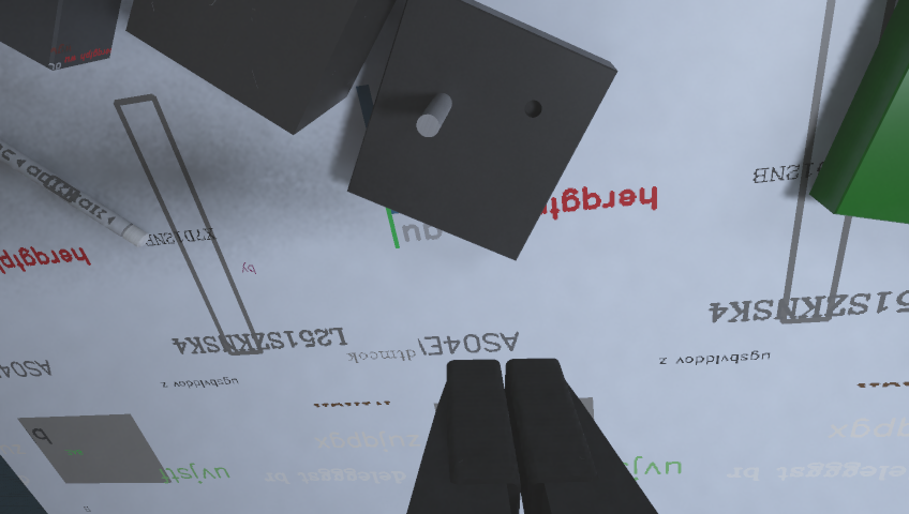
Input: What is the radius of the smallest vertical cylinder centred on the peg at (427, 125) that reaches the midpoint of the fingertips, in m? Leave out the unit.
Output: 0.037
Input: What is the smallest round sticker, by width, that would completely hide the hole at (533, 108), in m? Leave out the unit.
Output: 0.006
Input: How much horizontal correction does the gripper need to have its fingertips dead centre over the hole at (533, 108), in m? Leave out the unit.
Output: 0.026
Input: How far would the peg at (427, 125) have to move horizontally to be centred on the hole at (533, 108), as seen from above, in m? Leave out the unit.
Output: 0.029
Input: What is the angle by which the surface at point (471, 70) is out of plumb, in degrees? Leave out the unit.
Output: 90
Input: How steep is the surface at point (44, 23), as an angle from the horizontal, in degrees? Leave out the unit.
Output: 0
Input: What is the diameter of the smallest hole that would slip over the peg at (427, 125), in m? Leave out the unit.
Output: 0.006
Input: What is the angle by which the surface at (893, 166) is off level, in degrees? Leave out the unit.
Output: 0
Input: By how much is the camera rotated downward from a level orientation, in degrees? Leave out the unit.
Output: 60
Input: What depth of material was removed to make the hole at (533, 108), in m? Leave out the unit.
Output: 0.004
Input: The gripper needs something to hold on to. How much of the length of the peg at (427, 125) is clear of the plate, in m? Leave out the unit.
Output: 0.028
